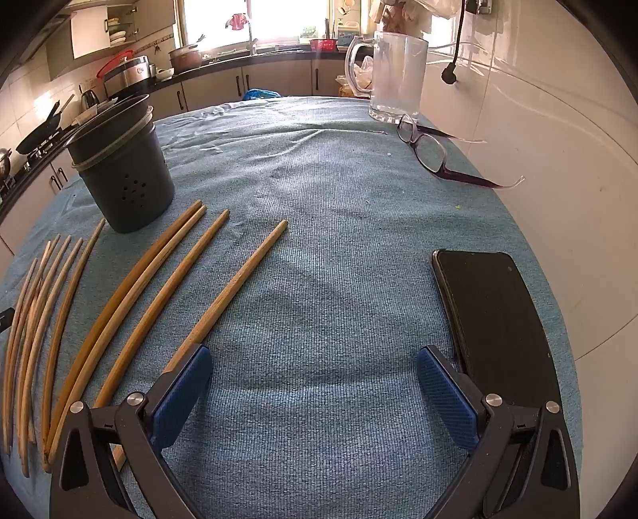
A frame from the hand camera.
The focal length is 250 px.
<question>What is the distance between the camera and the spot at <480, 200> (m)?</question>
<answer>0.197 m</answer>
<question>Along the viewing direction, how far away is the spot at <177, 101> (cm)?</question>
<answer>99.3 cm</answer>
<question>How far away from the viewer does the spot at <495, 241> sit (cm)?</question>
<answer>16.4 cm</answer>
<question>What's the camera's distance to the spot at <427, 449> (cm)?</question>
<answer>8.4 cm</answer>
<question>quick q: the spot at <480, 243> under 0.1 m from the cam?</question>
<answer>No</answer>
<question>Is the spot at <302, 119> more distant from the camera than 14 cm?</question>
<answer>Yes</answer>
